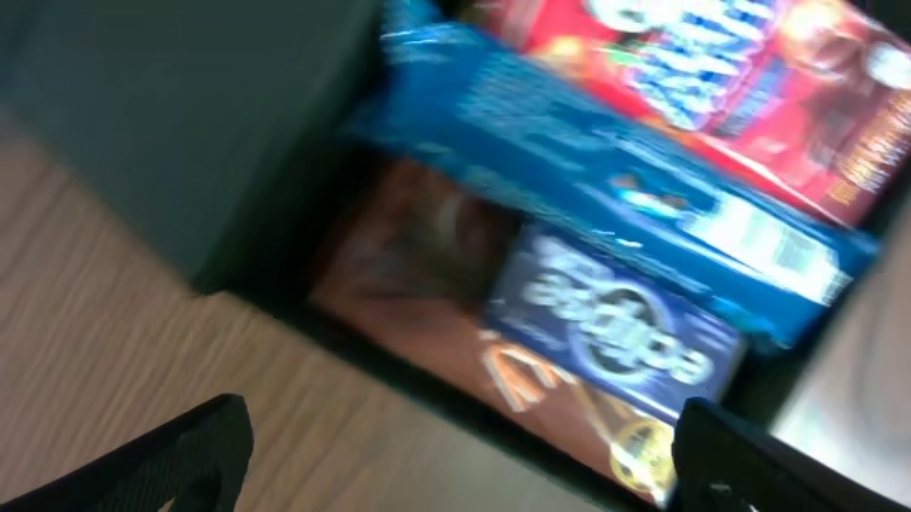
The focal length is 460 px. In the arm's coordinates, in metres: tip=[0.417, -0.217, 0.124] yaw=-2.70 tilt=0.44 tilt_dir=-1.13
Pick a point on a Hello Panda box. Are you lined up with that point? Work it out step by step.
Hello Panda box: at (766, 78)
Spot straight below the gripper: (455, 351)
Gap right in the picture ~ 0.098 m
Gap up in the picture ~ 0.091 m
Picture right, in the arm's axes = (cos(yaw), sin(yaw)) = (cos(-2.70), sin(-2.70)) = (-0.904, -0.427)
Picture up, in the arm's axes = (-sin(yaw), cos(yaw)) = (0.427, -0.904)
Move = gap right * picture right + gap up * picture up = 0.098 * (-0.904, -0.427) + 0.091 * (0.427, -0.904) = (-0.050, -0.124) m
Goal = tip + move = (0.417, -0.217) + (-0.050, -0.124) = (0.367, -0.341) m
Length of the move = sqrt((-0.050)**2 + (-0.124)**2) = 0.134 m
Lined up (within 0.02 m)? 0.134 >= 0.02, so no
